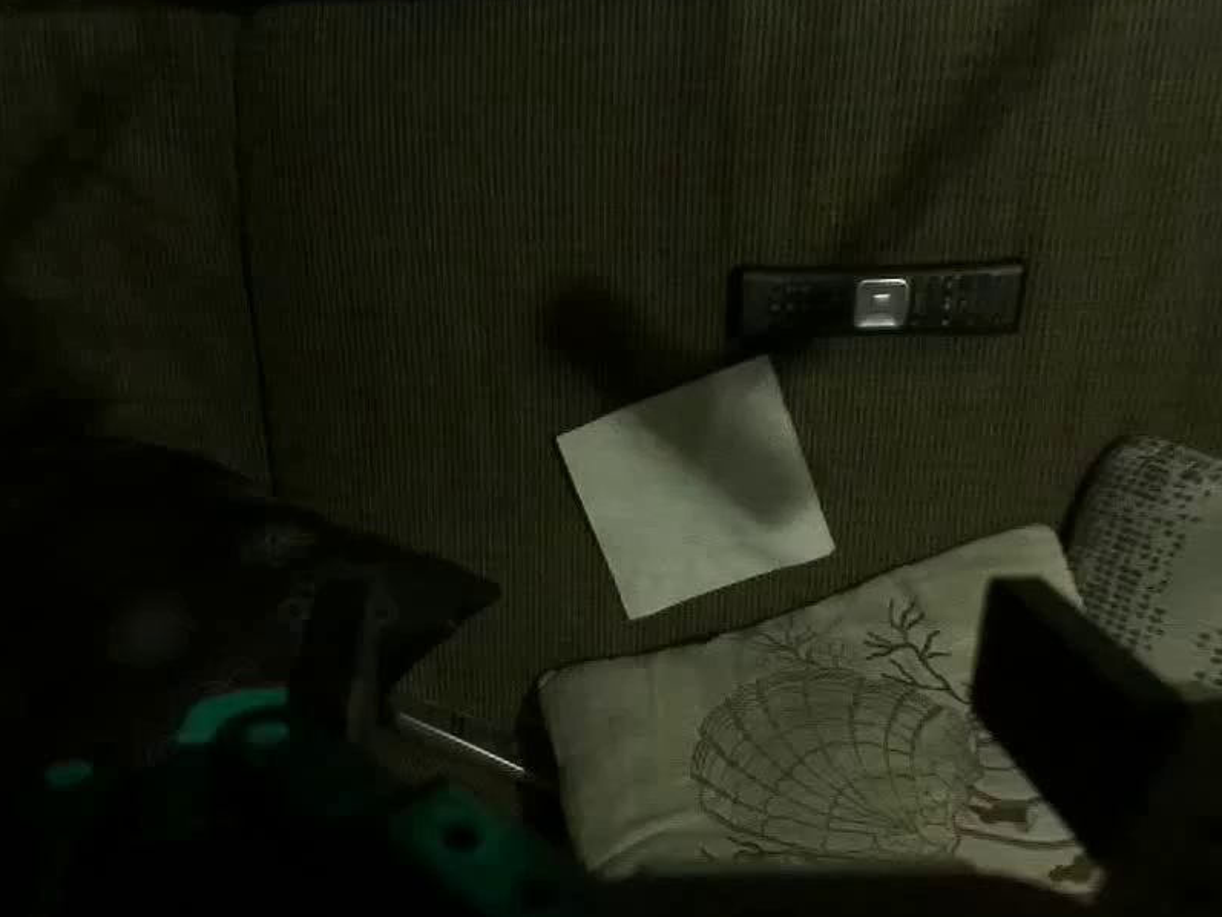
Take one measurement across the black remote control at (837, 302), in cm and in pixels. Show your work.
True span ≈ 19.0 cm
Opposite edges: (730, 304), (1019, 299)
Span in pixels = sqrt((1019 - 730)^2 + (304 - 299)^2) = 289 px
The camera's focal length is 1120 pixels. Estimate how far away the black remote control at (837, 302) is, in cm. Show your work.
Distance from the camera = focal length * true span / span in pixels = 1120 * 19.0 / 289 = 73.6 cm
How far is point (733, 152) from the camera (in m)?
0.761
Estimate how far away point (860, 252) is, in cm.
77.2
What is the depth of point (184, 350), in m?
0.874
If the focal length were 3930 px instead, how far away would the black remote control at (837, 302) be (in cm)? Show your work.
Distance from the camera = focal length * true span / span in pixels = 3930 * 19.0 / 289 = 258.4 cm
